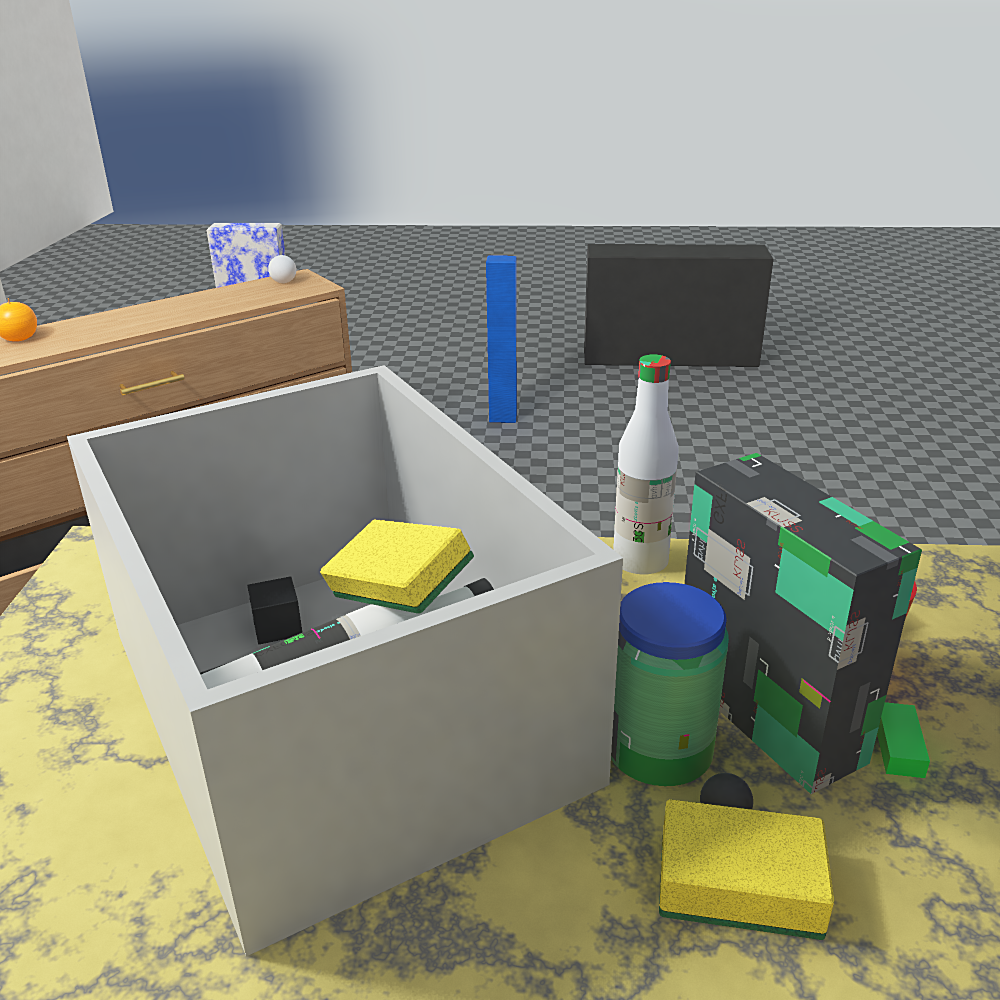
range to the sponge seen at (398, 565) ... 0.743 m
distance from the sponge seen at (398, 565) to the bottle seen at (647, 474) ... 0.340 m
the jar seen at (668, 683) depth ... 0.733 m
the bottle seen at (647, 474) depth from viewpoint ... 0.988 m
